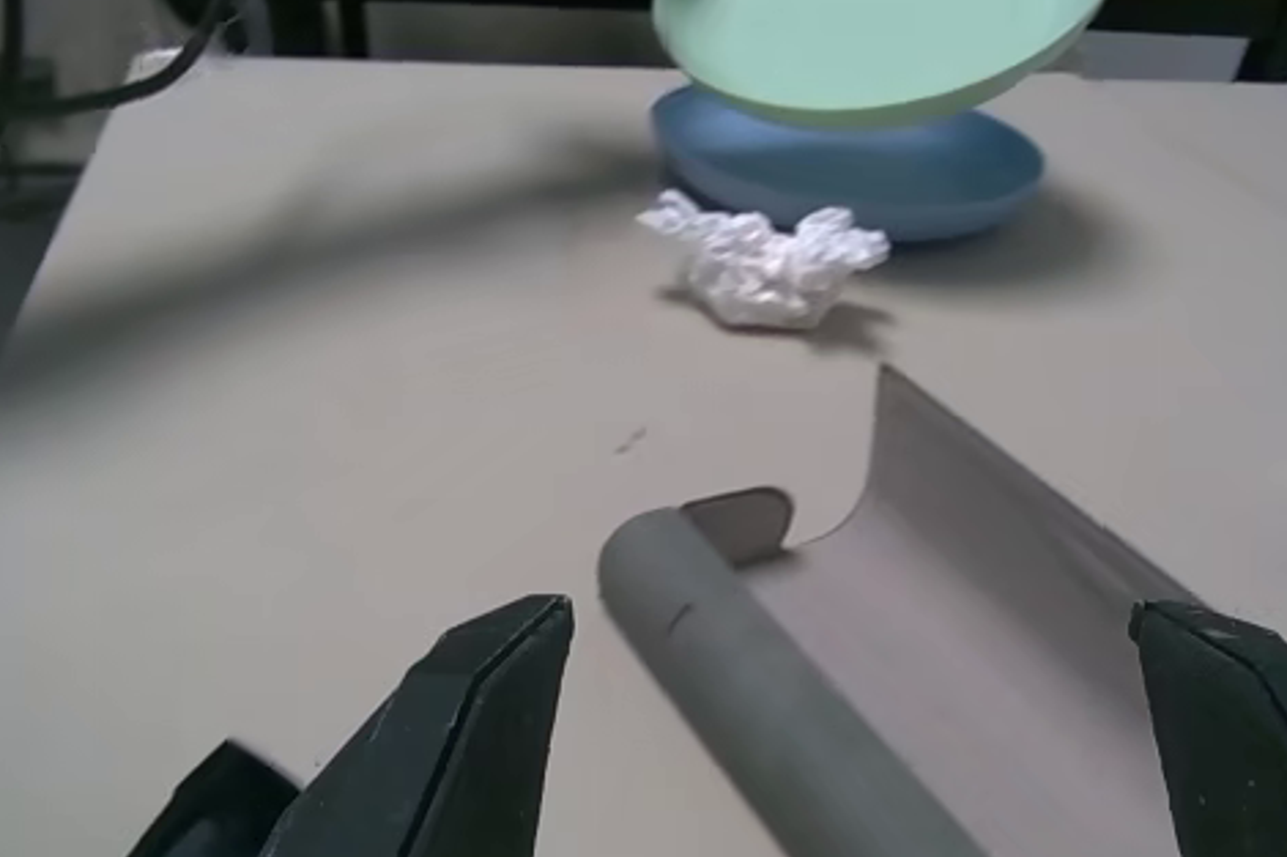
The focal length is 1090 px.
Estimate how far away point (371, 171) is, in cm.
48.0
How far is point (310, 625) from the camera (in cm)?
25.7
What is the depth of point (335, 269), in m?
0.402
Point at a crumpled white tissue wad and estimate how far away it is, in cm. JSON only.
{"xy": [759, 256], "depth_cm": 39.6}
